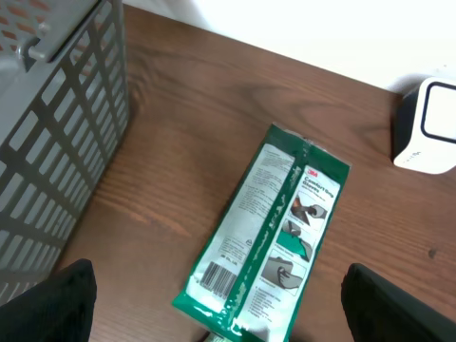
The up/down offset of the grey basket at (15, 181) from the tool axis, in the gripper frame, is 3 cm down.
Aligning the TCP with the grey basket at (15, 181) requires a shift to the left.
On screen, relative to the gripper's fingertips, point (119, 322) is lower.
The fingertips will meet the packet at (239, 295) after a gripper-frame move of 2 cm right, 22 cm down and 19 cm forward.
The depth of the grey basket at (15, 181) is 21 cm.
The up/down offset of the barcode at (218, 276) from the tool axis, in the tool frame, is 20 cm down.
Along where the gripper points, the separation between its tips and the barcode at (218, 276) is 20 cm.
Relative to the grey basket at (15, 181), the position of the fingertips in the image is lower.
